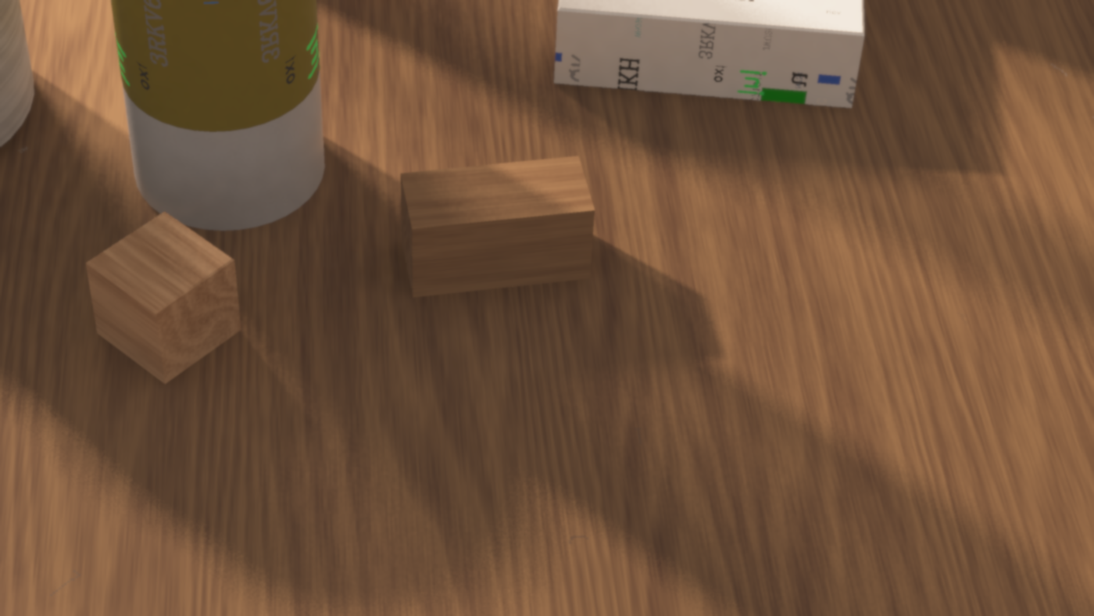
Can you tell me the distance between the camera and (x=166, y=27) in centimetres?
60.4

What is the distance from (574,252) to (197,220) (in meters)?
0.117

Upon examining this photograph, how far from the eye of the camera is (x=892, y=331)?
639mm

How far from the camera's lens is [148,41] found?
612 mm

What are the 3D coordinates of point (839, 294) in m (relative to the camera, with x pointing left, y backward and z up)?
(-0.089, -0.649, 0.004)

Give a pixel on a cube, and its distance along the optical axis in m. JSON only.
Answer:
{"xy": [164, 296], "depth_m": 0.596}

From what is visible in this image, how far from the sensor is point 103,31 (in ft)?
2.378

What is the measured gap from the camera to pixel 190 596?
0.561 m

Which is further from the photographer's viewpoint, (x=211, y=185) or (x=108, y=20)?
(x=108, y=20)

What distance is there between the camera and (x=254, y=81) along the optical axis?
621 mm

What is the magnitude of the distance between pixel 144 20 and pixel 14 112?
0.289 ft

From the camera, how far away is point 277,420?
0.605 meters

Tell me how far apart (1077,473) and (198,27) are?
27.8 centimetres

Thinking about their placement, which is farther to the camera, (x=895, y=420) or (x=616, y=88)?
(x=616, y=88)

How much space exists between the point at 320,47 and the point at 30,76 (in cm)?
9.8

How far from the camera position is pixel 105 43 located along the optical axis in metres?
0.721

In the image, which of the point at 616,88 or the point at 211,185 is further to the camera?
the point at 616,88

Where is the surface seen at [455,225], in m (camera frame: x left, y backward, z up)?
(0.027, -0.623, 0.024)
